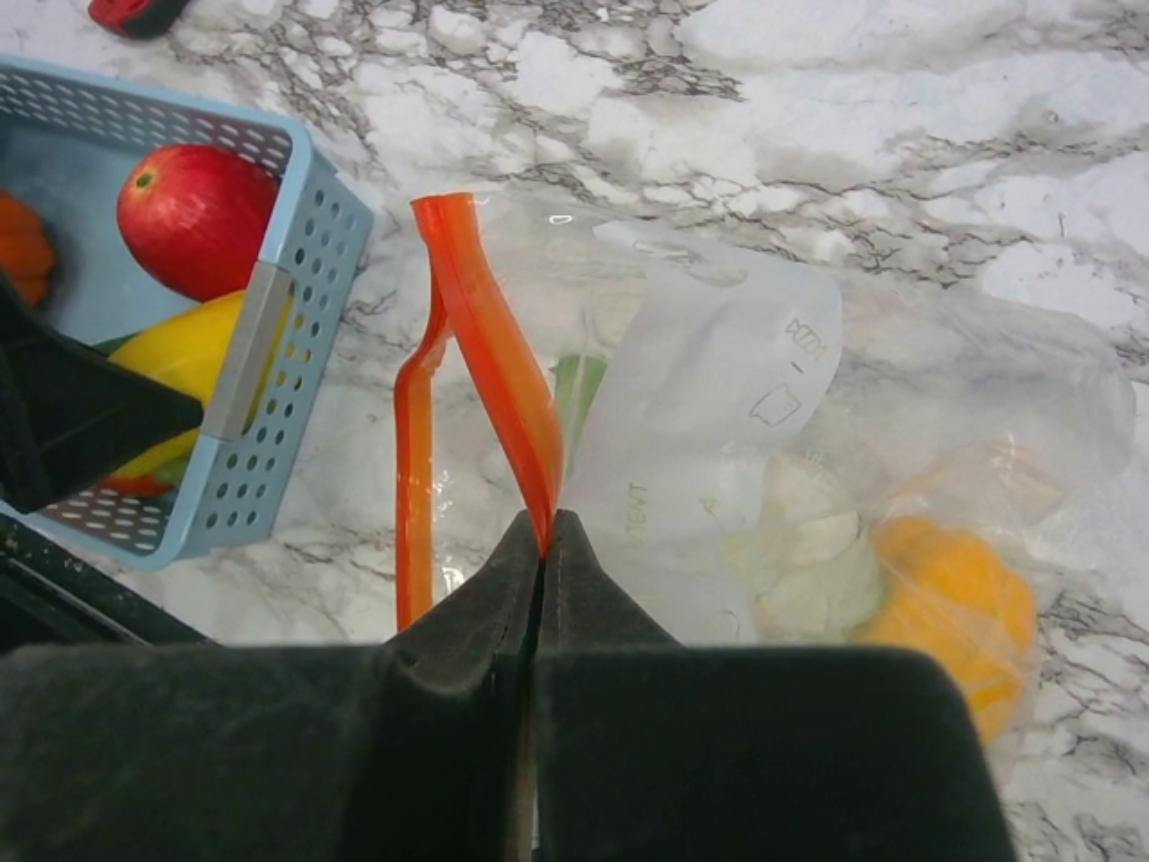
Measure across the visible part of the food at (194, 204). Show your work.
Real size ≈ 7.1 cm
Opposite edges: (168, 286), (213, 148)
Apparent size = √((213 − 168)² + (286 − 148)²) = 145 px
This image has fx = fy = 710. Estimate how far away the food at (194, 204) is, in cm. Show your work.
Distance from the camera = focal length × real size ÷ apparent size = 710 × 7.1 ÷ 145 = 34.8 cm
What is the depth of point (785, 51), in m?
0.352
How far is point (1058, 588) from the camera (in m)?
0.302
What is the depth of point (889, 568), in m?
0.301
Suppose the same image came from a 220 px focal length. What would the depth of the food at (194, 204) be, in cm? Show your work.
Distance from the camera = focal length × real size ÷ apparent size = 220 × 7.1 ÷ 145 = 10.8 cm
